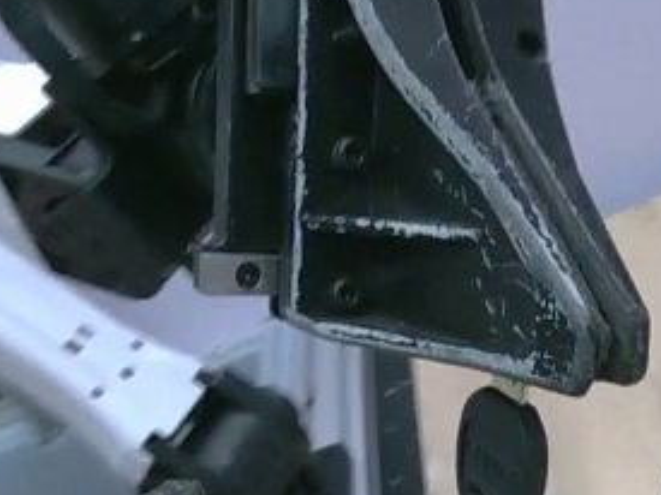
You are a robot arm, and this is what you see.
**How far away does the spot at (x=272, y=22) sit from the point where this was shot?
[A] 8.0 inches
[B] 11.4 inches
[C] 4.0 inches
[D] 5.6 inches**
[A] 8.0 inches

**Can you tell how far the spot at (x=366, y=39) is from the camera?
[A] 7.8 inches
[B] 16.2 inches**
[A] 7.8 inches

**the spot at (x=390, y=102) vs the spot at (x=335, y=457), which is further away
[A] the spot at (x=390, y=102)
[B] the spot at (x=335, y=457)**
[B] the spot at (x=335, y=457)

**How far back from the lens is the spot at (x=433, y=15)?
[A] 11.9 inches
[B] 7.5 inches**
[B] 7.5 inches

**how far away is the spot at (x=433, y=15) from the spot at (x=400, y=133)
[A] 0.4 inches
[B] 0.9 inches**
[B] 0.9 inches

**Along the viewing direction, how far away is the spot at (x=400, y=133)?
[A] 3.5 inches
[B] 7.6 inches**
[B] 7.6 inches

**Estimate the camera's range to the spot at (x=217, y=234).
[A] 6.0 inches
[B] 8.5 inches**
[B] 8.5 inches

